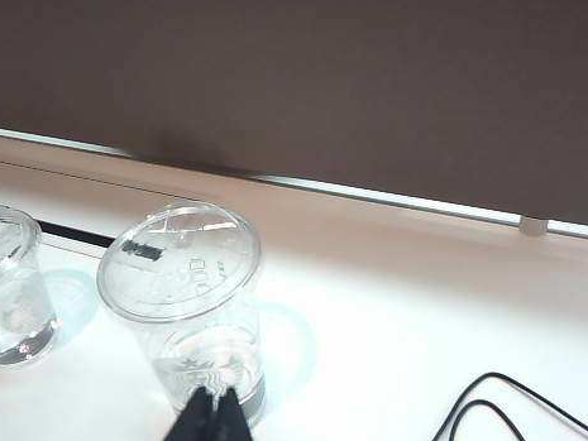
[request] What depth does the camera see the tall logo cup at (186, 312) at?
[reply] About 30.3 cm
[request] Point (170, 71): more than 100 cm from the lens or not? Yes or no?
[reply] No
[request] What depth does the camera see point (152, 39) at?
[reply] About 53.9 cm
[request] How far away does point (290, 115) sit from the point where this was shot?
[reply] About 53.7 cm
